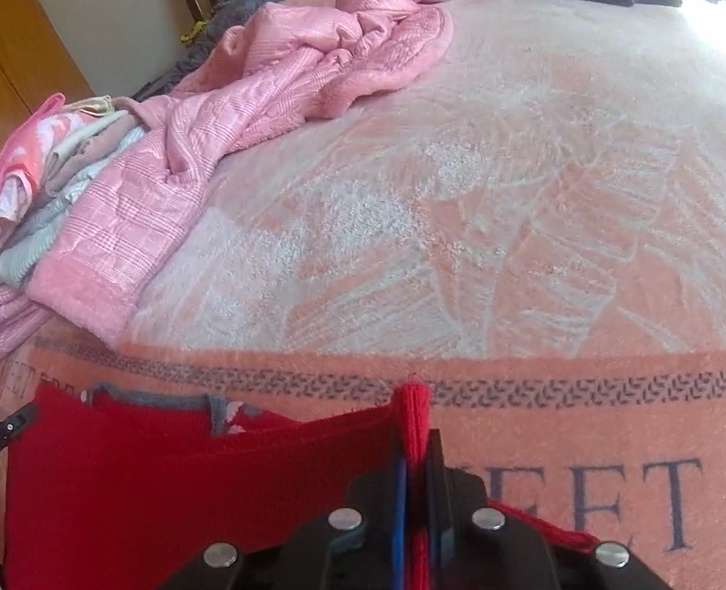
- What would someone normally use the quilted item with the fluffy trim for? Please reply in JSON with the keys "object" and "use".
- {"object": "quilted pink garment", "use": "wearing to keep warm"}
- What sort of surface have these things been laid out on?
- They are on a soft, fuzzy peach-pink blanket with pale leaf designs and a patterned border.
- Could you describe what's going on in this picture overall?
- A black gripper is pinching the edge of a red knitted garment in the foreground. Behind it, a quilted pink garment with fluffy trim lies beside a pile of folded clothes. Everything rests on a soft, peach-coloured cover with a pale leafy pattern.
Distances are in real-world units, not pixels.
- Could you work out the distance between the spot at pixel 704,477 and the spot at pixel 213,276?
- 33.5 centimeters
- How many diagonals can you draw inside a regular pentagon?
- A regular pentagon has five diagonals.
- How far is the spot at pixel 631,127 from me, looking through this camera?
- 25.5 centimeters
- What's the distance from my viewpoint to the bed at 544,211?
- 22.8 centimeters
